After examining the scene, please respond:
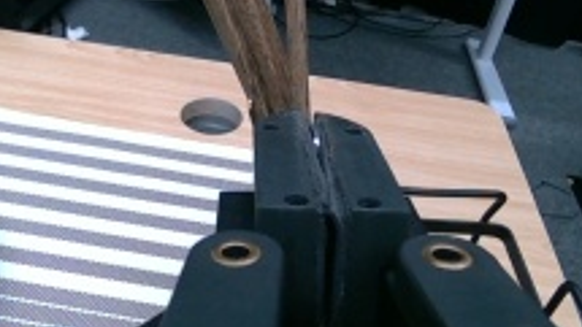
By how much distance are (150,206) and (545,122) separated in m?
1.588

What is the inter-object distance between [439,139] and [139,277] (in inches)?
10.77

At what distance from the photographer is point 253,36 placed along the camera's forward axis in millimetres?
180

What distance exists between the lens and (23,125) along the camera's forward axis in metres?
0.427

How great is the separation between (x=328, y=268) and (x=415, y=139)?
1.359 feet

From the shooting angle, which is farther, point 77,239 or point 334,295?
point 77,239

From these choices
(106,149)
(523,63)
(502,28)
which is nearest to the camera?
(106,149)

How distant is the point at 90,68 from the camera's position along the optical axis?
0.498 meters

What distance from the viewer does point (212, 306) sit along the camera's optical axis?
0.208 feet

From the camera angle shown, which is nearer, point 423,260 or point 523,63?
point 423,260

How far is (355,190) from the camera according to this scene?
0.086 metres

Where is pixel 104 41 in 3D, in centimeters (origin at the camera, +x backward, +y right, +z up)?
(-173.7, -56.6, 36.8)

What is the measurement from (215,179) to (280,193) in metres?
0.333

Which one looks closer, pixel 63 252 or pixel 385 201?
pixel 385 201

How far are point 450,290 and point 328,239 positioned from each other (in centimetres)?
2.2

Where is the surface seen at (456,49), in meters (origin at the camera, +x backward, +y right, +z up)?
(-2.012, 0.555, 0.386)

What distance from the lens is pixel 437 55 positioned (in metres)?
1.961

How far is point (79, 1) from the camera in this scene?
6.283ft

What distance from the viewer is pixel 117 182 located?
0.398m

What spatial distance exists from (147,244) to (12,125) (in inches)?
6.17

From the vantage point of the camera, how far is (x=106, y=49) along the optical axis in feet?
1.722

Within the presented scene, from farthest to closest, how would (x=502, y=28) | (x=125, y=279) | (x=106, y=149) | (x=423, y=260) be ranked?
(x=502, y=28)
(x=106, y=149)
(x=125, y=279)
(x=423, y=260)

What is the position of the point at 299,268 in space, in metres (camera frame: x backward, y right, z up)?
(-0.082, 0.001, -0.015)
